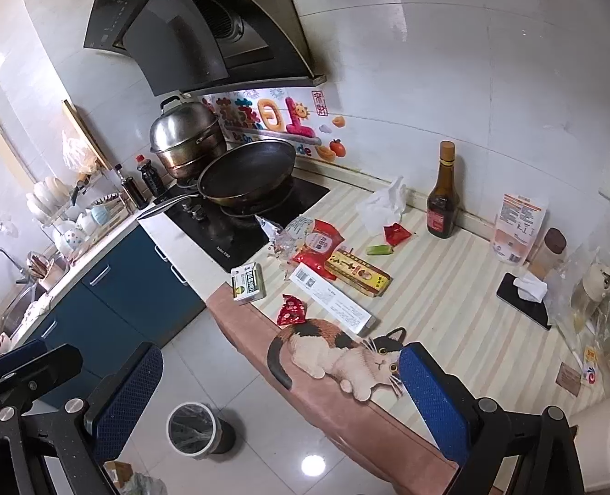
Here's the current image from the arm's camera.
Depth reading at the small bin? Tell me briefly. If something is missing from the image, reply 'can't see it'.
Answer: Roughly 99.8 cm from the viewpoint.
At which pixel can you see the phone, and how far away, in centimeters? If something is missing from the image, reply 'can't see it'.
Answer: (522,305), 42.9 cm
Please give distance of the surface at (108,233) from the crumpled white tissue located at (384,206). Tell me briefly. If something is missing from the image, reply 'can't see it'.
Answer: They're about 117.2 cm apart.
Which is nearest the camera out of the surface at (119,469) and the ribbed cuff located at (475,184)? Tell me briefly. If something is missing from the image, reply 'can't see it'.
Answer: can't see it
